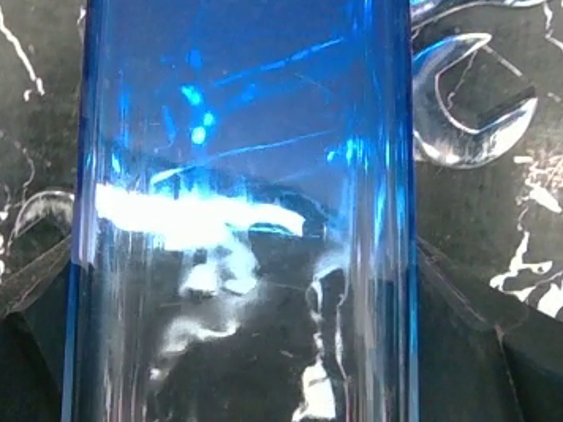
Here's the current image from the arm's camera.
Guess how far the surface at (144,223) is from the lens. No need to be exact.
12 cm

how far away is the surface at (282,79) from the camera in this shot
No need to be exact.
12 cm

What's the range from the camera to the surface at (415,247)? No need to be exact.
12 cm

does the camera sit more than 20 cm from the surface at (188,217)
no

